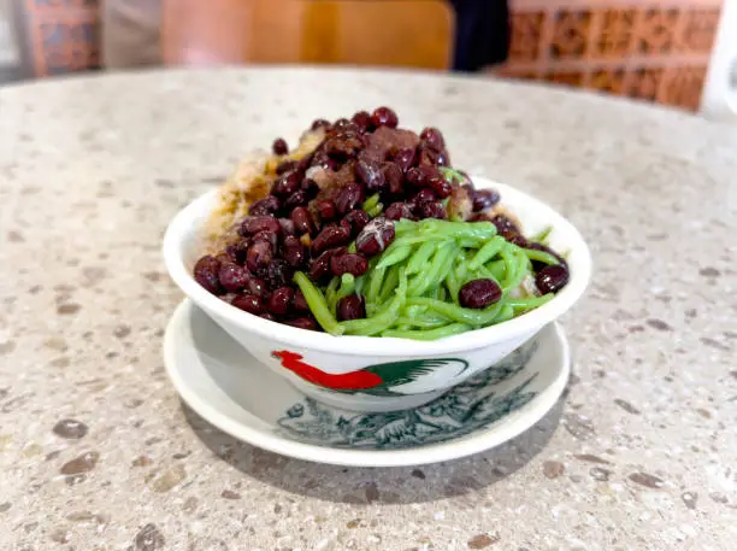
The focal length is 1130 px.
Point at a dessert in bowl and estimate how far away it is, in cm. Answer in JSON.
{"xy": [373, 263], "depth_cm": 37.7}
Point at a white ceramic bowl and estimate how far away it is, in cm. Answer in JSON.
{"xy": [377, 355], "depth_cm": 35.3}
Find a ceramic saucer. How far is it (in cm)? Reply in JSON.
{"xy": [345, 429], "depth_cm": 38.7}
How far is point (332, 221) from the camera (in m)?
0.393
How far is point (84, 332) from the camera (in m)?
0.451
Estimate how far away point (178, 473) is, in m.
0.373
